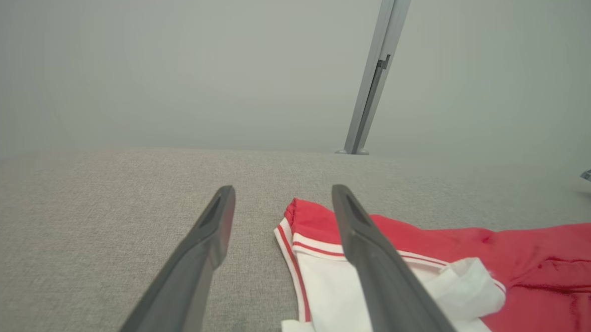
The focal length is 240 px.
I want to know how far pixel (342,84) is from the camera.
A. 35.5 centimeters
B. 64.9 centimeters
B

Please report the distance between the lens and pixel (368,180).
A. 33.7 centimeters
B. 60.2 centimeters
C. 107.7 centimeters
A

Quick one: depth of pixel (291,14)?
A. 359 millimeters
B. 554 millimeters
B

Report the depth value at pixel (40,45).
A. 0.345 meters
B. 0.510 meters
B

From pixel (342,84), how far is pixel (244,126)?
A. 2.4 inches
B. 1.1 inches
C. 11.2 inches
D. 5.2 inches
C

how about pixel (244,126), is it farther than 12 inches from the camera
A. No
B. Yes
B

